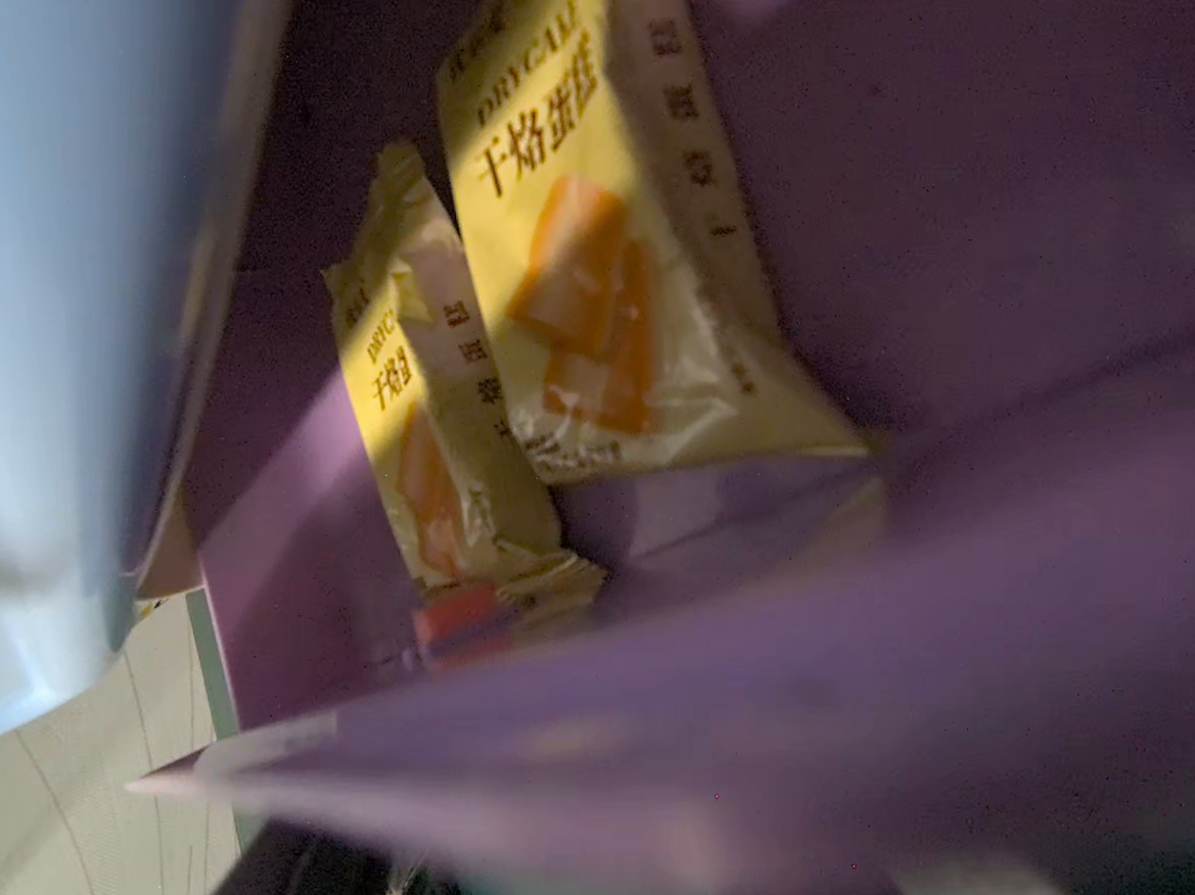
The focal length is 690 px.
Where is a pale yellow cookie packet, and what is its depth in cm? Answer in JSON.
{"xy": [653, 374], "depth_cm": 9.4}
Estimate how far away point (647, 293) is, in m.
0.092
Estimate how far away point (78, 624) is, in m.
0.116
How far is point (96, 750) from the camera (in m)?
0.525
